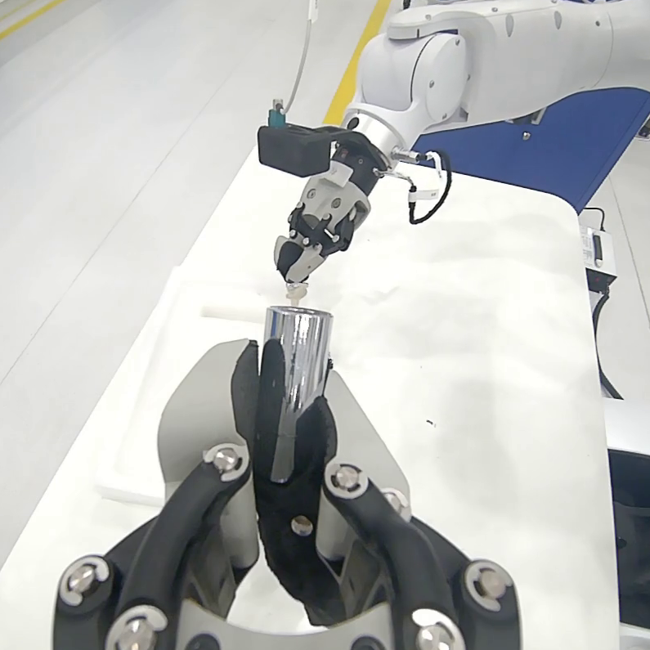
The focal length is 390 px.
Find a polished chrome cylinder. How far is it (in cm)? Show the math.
Position in the image: (298, 334)
Edges: (284, 481), (300, 307)
Size in the image = sqrt((300 - 284)^2 + (481 - 307)^2) = 175 px
Real size ≈ 5.2 cm
Distance from the camera = focal length * real size / size in the image = 390 * 5.2 / 175 = 11.6 cm
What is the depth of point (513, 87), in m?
0.379
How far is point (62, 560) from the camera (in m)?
0.375
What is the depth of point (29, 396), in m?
1.157
